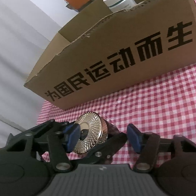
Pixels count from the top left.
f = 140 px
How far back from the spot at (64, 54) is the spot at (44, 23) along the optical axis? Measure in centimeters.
111.2
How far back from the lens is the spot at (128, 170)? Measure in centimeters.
5.3
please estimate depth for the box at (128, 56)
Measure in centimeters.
15.8
